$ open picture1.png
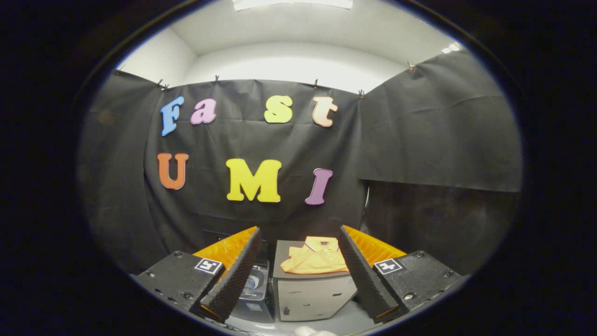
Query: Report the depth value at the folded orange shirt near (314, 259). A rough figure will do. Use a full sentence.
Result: The camera is separated from the folded orange shirt near (314, 259) by 49 cm.
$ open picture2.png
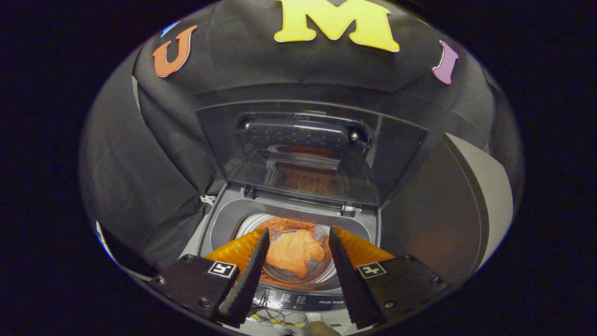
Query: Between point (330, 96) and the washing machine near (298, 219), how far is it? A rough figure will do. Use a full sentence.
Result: A straight line from the washing machine near (298, 219) to point (330, 96) would be 43 cm long.
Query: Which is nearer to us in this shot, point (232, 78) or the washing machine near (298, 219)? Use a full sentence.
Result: Out of point (232, 78) and the washing machine near (298, 219), closest to the camera is the washing machine near (298, 219).
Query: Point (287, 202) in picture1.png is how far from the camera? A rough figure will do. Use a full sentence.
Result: Along the camera's viewing axis, point (287, 202) in picture1.png is 98 cm out.
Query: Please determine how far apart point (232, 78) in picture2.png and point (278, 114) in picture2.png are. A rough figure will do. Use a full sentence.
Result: The direct distance between point (232, 78) in picture2.png and point (278, 114) in picture2.png works out to 40 cm.
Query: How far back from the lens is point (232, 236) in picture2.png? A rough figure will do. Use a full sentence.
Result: Point (232, 236) in picture2.png appears at a camera distance of 30 cm.
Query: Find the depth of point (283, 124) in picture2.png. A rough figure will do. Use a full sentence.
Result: In camera coordinates, point (283, 124) in picture2.png has a depth of 18 cm.
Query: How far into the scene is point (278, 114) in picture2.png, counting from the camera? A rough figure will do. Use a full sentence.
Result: The distance between the lens and point (278, 114) in picture2.png is 19 cm.
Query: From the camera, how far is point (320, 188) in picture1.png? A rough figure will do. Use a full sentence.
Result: From the lens, point (320, 188) in picture1.png is about 101 cm away.
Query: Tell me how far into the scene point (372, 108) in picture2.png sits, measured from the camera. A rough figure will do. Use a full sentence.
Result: Point (372, 108) in picture2.png appears at a camera distance of 44 cm.
